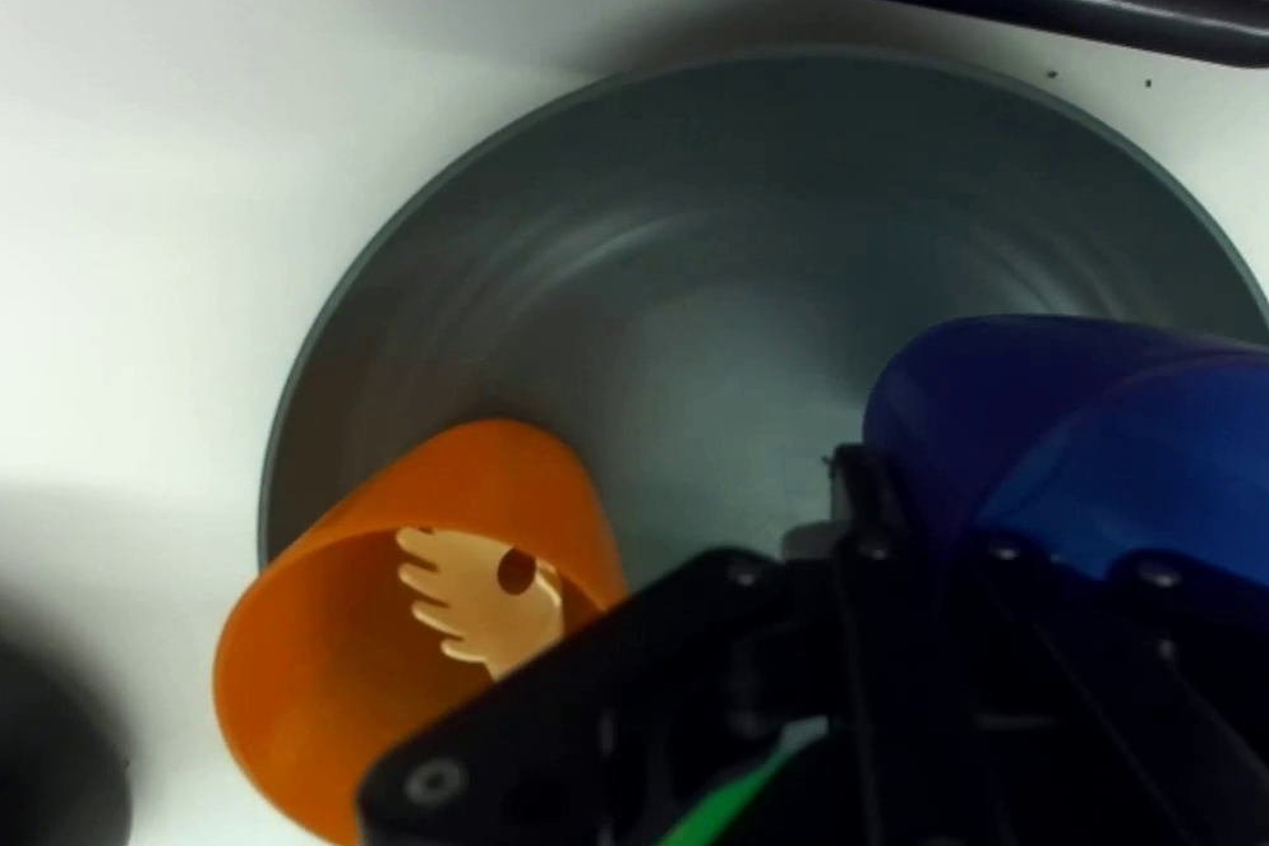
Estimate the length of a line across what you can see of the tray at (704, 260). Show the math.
True size ≈ 20.4 cm
Opposite edges: (262, 476), (1129, 142)
Apparent size = √((1129 - 262)² + (476 - 142)²) = 929 px
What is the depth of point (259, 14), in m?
0.217
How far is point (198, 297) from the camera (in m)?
0.239
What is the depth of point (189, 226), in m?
0.233
